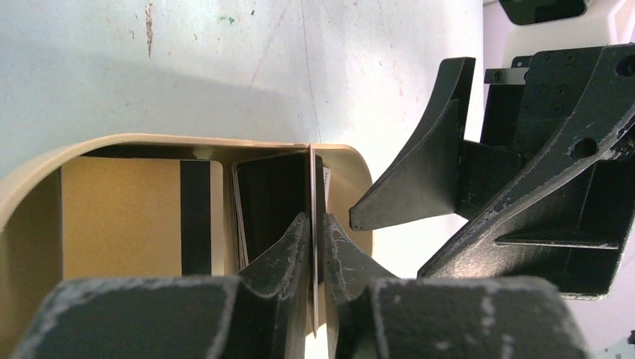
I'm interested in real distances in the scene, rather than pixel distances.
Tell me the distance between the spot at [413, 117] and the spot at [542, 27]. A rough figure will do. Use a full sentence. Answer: The actual distance between the spot at [413, 117] and the spot at [542, 27] is close to 0.22 m.
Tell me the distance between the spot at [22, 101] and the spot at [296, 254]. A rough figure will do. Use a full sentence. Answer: The actual distance between the spot at [22, 101] and the spot at [296, 254] is close to 0.11 m.
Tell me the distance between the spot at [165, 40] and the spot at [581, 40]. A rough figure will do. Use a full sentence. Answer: The actual distance between the spot at [165, 40] and the spot at [581, 40] is close to 0.20 m.
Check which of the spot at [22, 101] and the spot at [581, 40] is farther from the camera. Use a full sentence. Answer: Of the spot at [22, 101] and the spot at [581, 40], the more remote from the camera is the spot at [581, 40].
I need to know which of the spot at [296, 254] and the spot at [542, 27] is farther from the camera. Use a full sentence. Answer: As for the spot at [296, 254] and the spot at [542, 27], the farther away is the spot at [542, 27].
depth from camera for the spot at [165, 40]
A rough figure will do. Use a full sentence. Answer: The distance from the camera to the spot at [165, 40] is 0.15 m.
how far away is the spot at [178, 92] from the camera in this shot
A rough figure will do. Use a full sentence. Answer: The distance between the lens and the spot at [178, 92] is 0.15 m.
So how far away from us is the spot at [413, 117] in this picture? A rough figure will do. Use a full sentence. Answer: The estimated depth of the spot at [413, 117] from the camera is 0.40 m.
